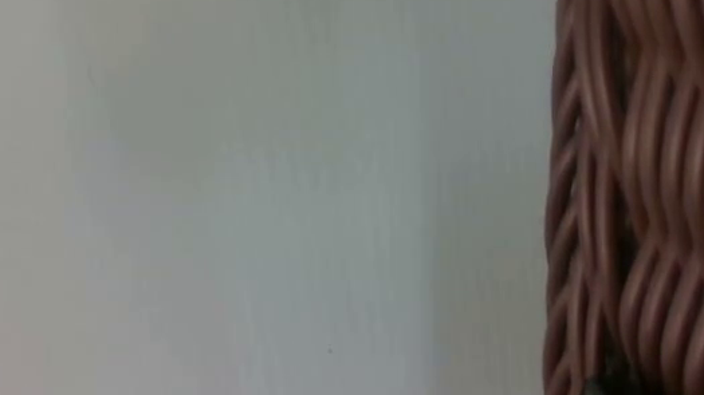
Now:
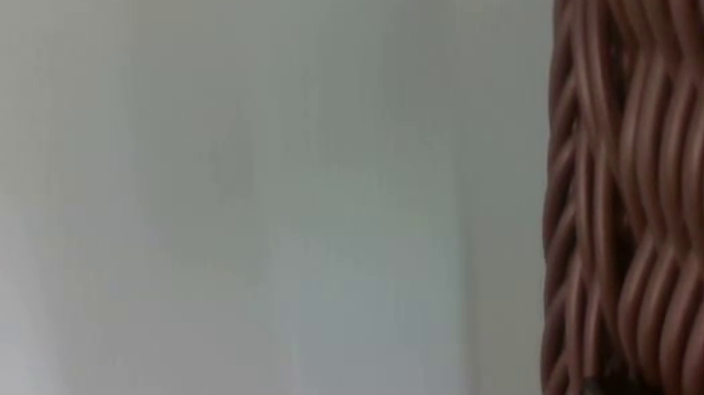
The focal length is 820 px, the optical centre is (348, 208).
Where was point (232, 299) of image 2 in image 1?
[133, 211]
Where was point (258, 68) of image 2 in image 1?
out of view
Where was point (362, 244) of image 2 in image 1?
[269, 145]
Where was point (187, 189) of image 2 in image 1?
[68, 98]
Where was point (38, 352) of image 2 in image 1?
out of view
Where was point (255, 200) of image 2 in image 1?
[146, 105]
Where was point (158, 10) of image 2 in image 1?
out of view
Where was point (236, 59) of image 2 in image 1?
out of view
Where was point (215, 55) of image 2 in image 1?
out of view
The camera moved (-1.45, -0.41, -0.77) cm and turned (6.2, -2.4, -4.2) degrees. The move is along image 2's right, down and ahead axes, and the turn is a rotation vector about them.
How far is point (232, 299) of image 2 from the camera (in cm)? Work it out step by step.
In image 1: (133, 211)
Lens distortion: small
With the camera's turn undone = (133, 211) rotated by (-6.2, 2.4, 4.2) degrees = (165, 285)
Shift in x = 165 - 232 = -67 px
Pixels from centre = 165 - 348 = -183 px
Depth = (focal length * move right - pixels from centre * move ahead) / shift = (820 * (-1.45) - (-183) * (-0.77)) / (-67) = (-1189 - 140.91) / (-67) = -1329.91 / (-67) = 19.8 cm
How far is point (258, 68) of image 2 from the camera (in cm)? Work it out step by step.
In image 1: out of view, so can't triangulate
Depth: about 19.6 cm
